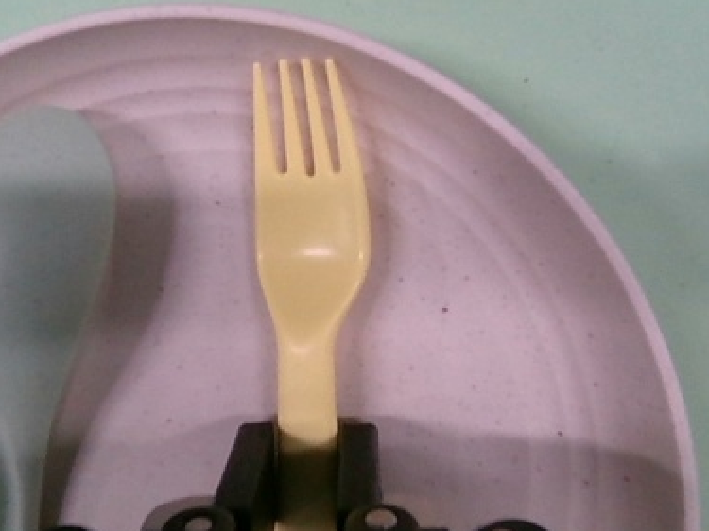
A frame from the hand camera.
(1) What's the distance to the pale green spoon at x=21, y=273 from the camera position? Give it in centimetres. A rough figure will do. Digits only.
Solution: 15
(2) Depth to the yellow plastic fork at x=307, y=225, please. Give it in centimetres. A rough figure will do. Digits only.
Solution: 15
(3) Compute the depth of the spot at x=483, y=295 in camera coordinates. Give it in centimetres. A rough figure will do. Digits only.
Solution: 16
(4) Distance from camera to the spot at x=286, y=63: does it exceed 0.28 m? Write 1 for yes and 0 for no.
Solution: 0
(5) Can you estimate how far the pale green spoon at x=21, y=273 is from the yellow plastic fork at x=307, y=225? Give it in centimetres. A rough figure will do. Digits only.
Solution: 6
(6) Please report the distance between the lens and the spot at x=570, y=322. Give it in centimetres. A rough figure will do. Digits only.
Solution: 15
